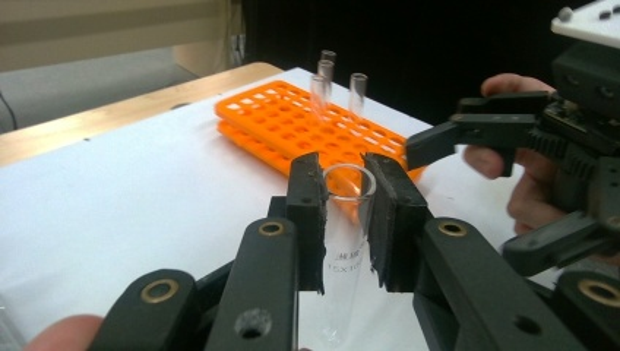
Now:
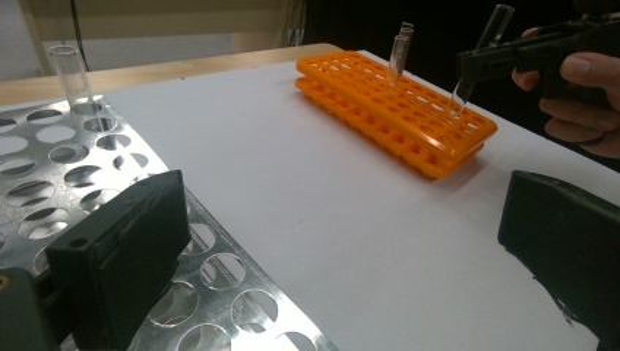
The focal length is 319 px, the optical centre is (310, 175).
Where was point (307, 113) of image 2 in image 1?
[233, 161]
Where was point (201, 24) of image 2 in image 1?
[134, 41]
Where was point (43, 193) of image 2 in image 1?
out of view
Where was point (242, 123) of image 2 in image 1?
[155, 189]
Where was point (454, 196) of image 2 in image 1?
hidden
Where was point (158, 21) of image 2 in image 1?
[84, 43]
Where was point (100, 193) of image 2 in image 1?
out of view
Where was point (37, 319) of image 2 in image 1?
on the gripper
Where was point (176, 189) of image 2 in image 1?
on the gripper
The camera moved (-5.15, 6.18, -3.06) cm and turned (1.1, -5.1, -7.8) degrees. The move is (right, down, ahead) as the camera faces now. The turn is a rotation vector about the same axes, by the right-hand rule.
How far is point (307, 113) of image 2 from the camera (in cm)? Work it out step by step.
Same point in image 1: (233, 161)
Lens distortion: small
Corrected for the turn = (233, 161) rotated by (-1.1, 5.1, 7.8) degrees = (265, 159)
Parallax in y = 159 - 113 = 46 px
Pixels from centre = 159 - 175 = -16 px
Depth = (focal length * move down - pixels from centre * move ahead) / parallax = (319 * 6.18 - (-16) * (-3.06)) / 46 = (1971.42 - 48.96) / 46 = 1922.46 / 46 = 41.8 cm
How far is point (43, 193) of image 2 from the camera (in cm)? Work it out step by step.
Same point in image 1: out of view, so can't triangulate
Estimated depth: about 15.4 cm
